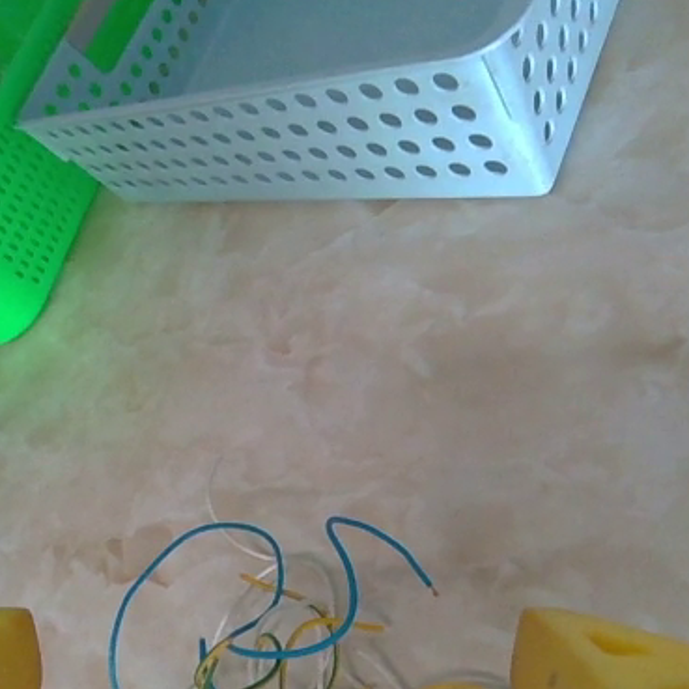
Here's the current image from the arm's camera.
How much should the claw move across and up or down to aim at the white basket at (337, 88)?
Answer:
Right 23 mm / up 48 mm.
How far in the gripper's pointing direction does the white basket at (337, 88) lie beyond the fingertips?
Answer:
~213 mm.
